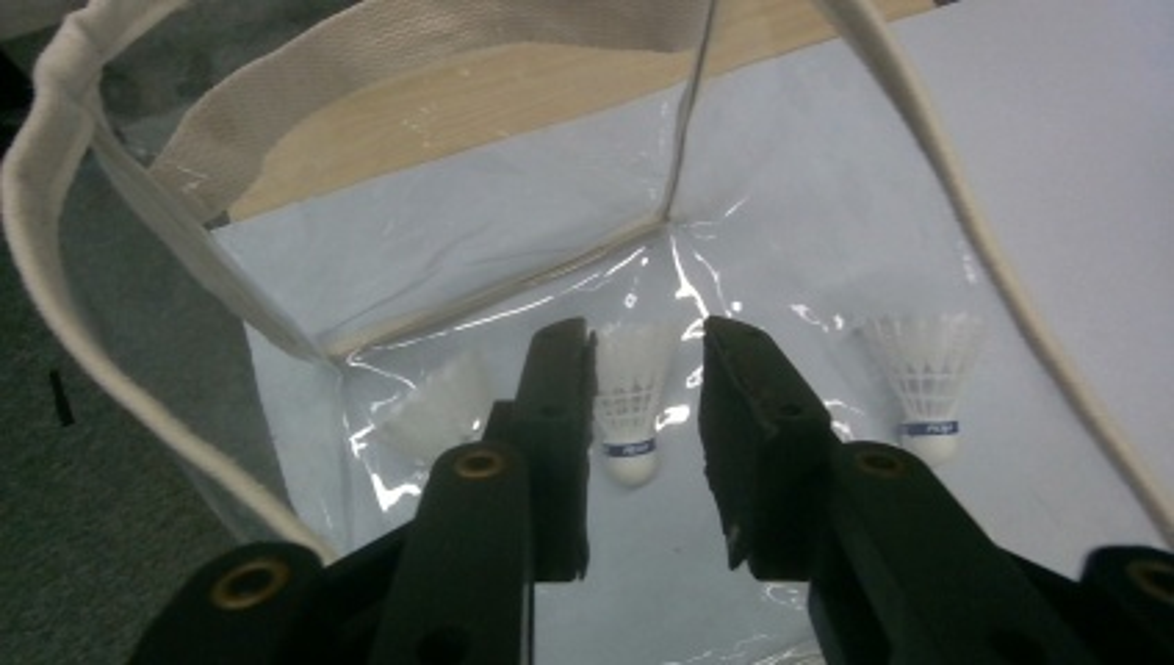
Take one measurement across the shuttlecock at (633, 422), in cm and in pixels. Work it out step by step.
Real span ≈ 7.9 cm
Opposite edges: (631, 486), (637, 322)
Apparent span = √((637 − 631)² + (486 − 322)²) = 164 px
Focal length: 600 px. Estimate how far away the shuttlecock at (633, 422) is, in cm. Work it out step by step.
Depth = focal length × real span ÷ apparent span = 600 × 7.9 ÷ 164 = 28.9 cm
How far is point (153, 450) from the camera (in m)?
0.958
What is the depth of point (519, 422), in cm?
7.9
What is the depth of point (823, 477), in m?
0.073
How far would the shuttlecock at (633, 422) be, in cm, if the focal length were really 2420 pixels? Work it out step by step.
Depth = focal length × real span ÷ apparent span = 2420 × 7.9 ÷ 164 = 116.6 cm
